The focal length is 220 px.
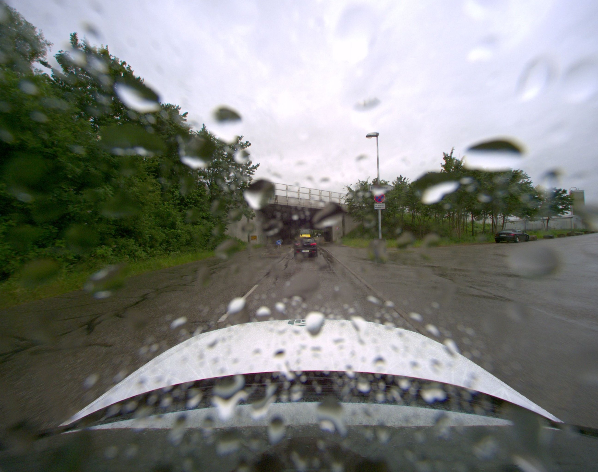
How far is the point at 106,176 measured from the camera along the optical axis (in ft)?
30.9

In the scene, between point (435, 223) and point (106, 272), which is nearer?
point (106, 272)

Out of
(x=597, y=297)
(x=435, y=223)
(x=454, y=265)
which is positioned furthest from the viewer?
(x=435, y=223)

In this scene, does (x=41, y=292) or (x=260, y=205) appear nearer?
(x=41, y=292)

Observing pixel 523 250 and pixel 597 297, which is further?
pixel 523 250

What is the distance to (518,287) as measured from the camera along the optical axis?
5.92 meters

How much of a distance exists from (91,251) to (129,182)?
4.04 metres

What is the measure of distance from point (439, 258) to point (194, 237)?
1708 cm

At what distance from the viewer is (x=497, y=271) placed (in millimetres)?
8414

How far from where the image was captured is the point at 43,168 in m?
8.16

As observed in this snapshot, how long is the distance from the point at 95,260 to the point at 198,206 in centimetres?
1279

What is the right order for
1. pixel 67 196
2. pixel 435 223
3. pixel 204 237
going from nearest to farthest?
pixel 67 196
pixel 204 237
pixel 435 223

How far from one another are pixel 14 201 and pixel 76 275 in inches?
128

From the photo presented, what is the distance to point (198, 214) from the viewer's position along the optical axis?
748 inches

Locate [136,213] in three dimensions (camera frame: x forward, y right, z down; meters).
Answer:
(11.23, -8.39, -1.04)

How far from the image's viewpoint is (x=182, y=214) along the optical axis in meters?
18.1

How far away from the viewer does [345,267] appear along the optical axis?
415 inches

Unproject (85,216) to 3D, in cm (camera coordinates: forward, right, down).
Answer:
(814, -790, -63)

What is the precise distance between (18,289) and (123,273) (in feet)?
10.9

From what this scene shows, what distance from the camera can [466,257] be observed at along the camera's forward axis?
12.3 m

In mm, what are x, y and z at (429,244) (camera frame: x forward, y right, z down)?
(23388, 13168, 1027)

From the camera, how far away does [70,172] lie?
7399mm

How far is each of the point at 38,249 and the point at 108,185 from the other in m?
3.28
